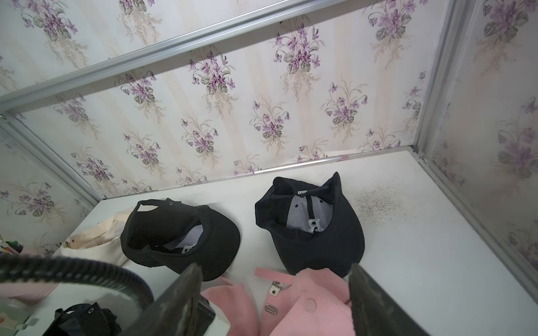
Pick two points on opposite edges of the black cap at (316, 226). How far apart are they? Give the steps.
Real span ≈ 18.6 cm
Edges: (268, 230), (359, 223)
Span in the image = √((359 - 268)² + (230 - 223)²) = 91 px
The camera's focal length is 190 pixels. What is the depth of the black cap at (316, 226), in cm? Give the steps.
Depth = focal length · real span / span in the image = 190 · 18.6 / 91 = 38.8 cm
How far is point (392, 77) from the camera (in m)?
0.486
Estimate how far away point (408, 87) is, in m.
0.496
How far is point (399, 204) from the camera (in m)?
0.433
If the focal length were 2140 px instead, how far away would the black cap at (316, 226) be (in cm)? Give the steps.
Depth = focal length · real span / span in the image = 2140 · 18.6 / 91 = 437.4 cm
